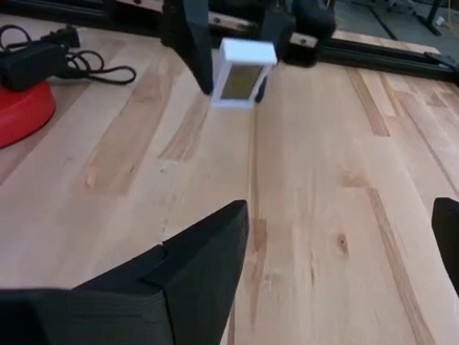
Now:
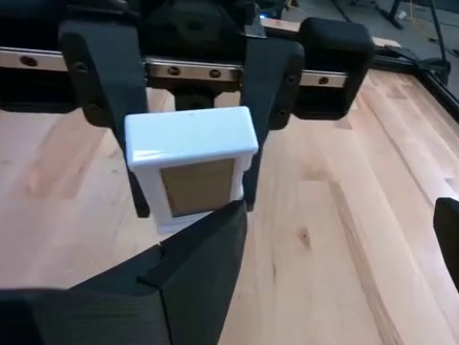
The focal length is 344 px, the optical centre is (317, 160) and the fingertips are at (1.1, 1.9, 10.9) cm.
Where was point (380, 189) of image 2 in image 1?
[419, 197]
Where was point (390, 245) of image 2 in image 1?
[428, 255]
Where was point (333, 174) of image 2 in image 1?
[371, 181]
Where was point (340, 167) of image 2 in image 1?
[378, 174]
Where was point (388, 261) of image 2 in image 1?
[426, 271]
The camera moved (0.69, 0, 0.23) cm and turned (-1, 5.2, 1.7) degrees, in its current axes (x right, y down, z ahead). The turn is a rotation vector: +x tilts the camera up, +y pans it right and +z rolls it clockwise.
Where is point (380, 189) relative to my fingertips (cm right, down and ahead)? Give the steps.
Match in image 1: (419, 197)
Lens distortion: small
Corrected for the turn = (419, 197) rotated by (1, -5.2, -1.7) degrees = (387, 188)
Shift in x = 387 - 380 = 7 px, too small to triangulate
Estimated depth ~ 34.7 cm
Right of the camera = (x - centre x) * depth / focal length = (380 - 317) * 34.7 / 344 = 6.4 cm
Down from the camera = (y - centre y) * depth / focal length = (189 - 160) * 34.7 / 344 = 2.9 cm
Offset = (right, down, depth) - fingertips = (6.4, 2.9, 34.7) - (1.1, 1.9, 10.9) = (5.3, 1.0, 23.8) cm
Between the fingers? no
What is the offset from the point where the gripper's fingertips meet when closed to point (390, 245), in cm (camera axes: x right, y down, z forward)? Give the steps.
Match in image 1: (428, 255)
Lens distortion: small
Corrected for the turn = (428, 255) rotated by (1, -5.2, -1.7) degrees = (397, 244)
Shift in x = 397 - 390 = 7 px, too small to triangulate
Estimated depth ~ 29.2 cm
Right of the camera = (x - centre x) * depth / focal length = (390 - 317) * 29.2 / 344 = 6.2 cm
Down from the camera = (y - centre y) * depth / focal length = (245 - 160) * 29.2 / 344 = 7.2 cm
Offset = (right, down, depth) - fingertips = (6.2, 7.2, 29.2) - (1.1, 1.9, 10.9) = (5.1, 5.3, 18.3) cm
Between the fingers? no
